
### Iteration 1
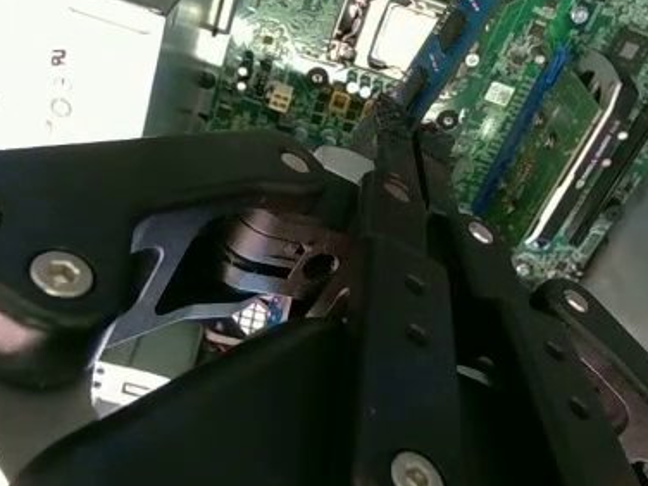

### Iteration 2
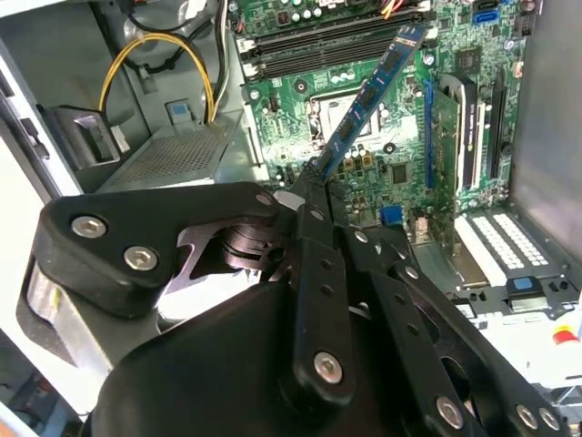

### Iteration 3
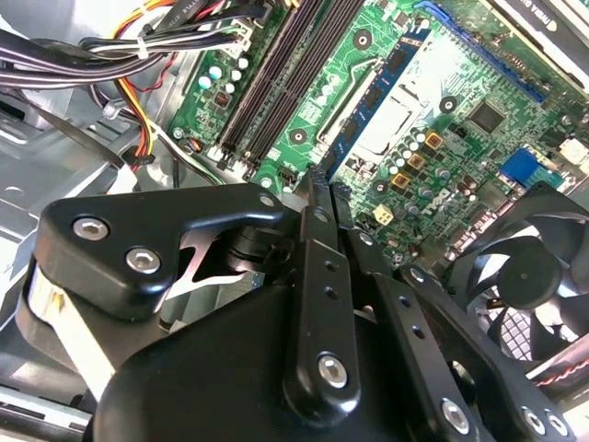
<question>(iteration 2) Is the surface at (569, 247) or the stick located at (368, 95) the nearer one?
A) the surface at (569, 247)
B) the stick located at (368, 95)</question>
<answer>B</answer>
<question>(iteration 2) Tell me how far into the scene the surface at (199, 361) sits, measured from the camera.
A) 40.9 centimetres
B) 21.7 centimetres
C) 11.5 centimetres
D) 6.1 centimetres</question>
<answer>D</answer>
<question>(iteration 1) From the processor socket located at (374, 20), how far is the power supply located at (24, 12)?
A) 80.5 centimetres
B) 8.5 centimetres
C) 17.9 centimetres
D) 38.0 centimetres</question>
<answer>C</answer>
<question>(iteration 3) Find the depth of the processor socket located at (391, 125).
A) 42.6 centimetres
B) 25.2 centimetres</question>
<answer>B</answer>
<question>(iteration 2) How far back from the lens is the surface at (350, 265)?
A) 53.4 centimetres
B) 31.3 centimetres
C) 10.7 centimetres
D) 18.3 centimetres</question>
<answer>C</answer>
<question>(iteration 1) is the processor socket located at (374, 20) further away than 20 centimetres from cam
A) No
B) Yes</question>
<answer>B</answer>
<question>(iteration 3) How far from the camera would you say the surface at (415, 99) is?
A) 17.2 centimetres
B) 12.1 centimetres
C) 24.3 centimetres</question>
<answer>C</answer>
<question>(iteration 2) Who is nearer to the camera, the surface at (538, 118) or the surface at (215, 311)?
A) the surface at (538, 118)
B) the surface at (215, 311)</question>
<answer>B</answer>
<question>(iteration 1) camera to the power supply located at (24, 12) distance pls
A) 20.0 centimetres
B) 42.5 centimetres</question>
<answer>A</answer>
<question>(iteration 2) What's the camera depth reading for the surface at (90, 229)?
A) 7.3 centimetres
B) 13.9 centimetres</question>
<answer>A</answer>
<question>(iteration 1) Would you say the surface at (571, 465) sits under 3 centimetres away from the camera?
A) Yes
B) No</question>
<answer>B</answer>
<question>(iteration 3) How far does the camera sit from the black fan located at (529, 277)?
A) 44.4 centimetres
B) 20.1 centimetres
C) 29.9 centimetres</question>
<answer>B</answer>
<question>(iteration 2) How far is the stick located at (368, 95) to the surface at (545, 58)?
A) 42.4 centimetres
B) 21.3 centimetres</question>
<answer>B</answer>
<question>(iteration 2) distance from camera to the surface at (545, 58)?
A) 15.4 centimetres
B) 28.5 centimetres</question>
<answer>B</answer>
